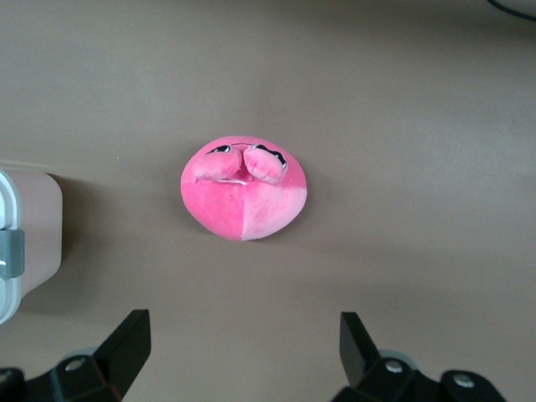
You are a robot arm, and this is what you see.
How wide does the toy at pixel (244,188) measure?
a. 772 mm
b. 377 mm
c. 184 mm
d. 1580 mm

c

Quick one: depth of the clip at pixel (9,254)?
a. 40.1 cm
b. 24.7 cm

a

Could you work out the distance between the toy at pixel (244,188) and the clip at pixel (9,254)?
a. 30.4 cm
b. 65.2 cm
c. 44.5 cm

a

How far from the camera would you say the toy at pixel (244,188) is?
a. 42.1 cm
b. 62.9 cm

a

